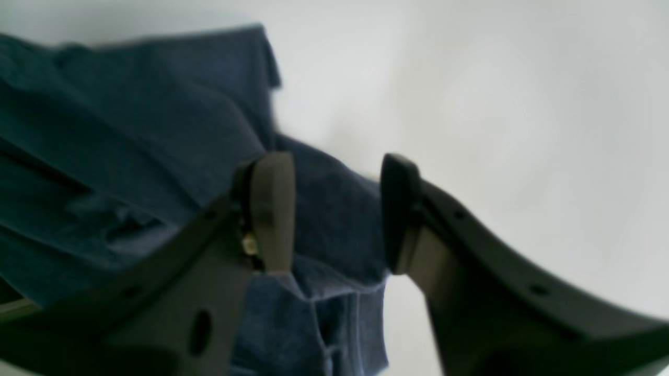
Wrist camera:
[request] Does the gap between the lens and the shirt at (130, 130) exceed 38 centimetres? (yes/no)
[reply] no
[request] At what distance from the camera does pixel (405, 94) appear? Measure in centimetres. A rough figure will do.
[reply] 22 centimetres
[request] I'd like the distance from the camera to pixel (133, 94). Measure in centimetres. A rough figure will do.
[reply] 19 centimetres
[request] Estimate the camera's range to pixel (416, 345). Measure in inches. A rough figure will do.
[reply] 9 inches
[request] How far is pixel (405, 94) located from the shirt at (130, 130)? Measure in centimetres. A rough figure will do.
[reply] 19 centimetres
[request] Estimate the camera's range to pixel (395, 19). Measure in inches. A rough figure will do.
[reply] 9 inches
